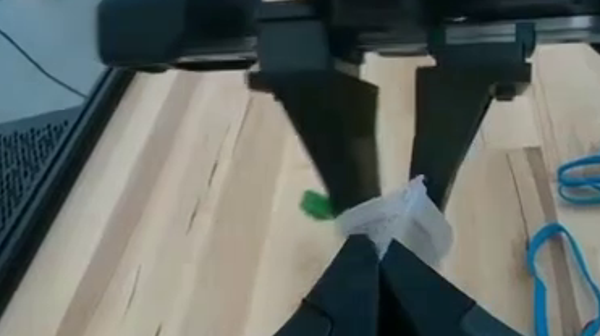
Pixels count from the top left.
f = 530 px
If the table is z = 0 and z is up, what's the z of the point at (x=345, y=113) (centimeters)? Its height is 16.1 centimeters.
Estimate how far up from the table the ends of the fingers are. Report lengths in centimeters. I'd estimate 16.4 centimeters.
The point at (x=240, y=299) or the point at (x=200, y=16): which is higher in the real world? It's the point at (x=200, y=16).
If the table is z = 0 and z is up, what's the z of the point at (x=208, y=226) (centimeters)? Its height is 0.0 centimeters.
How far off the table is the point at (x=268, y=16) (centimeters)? It's 18.2 centimeters up.
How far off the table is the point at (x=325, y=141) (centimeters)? Its height is 15.5 centimeters.
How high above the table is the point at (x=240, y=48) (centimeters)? Its height is 17.0 centimeters.
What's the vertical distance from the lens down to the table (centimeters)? The camera is at 25.6 centimeters.
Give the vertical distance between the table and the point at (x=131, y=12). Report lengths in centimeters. Its height is 19.0 centimeters.
